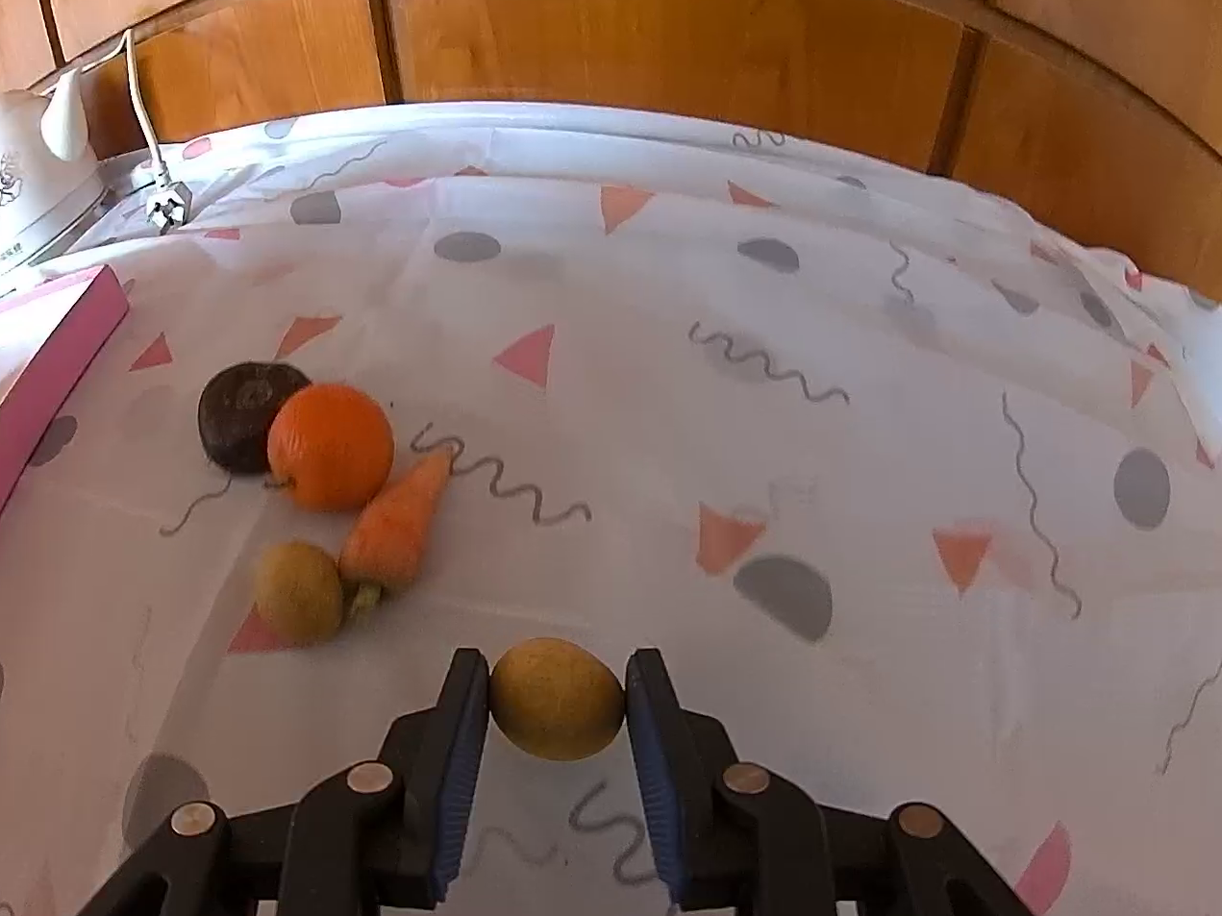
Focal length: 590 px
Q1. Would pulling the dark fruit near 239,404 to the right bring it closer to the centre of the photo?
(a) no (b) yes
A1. (b)

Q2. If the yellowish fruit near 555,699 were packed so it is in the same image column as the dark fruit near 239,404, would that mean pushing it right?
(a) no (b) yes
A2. (a)

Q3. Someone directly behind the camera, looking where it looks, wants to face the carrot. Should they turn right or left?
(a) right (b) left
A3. (b)

